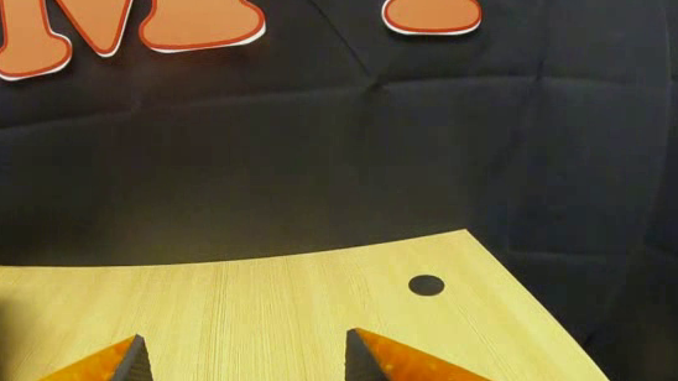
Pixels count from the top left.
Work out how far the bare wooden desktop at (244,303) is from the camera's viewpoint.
About 521 millimeters.
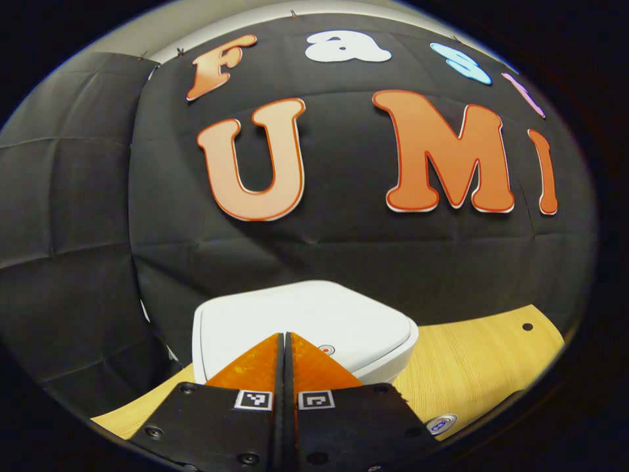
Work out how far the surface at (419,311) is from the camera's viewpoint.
About 513 millimeters.
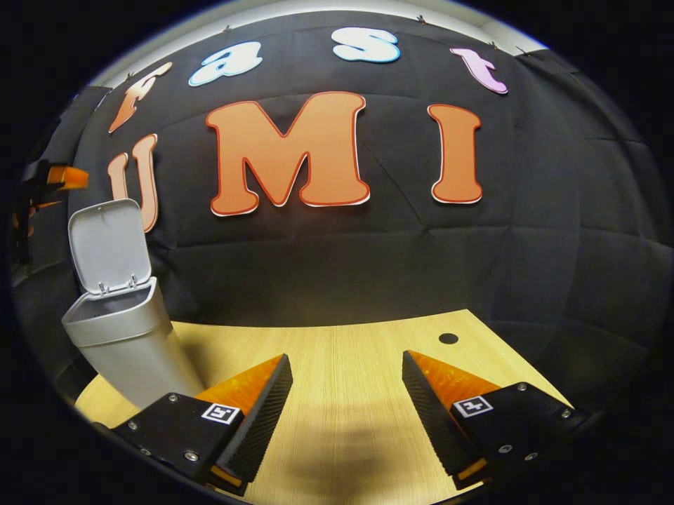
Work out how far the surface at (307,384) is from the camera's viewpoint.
About 394 millimeters.
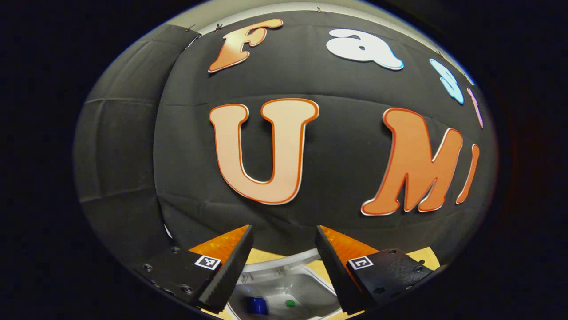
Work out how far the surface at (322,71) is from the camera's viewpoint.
About 282 millimeters.
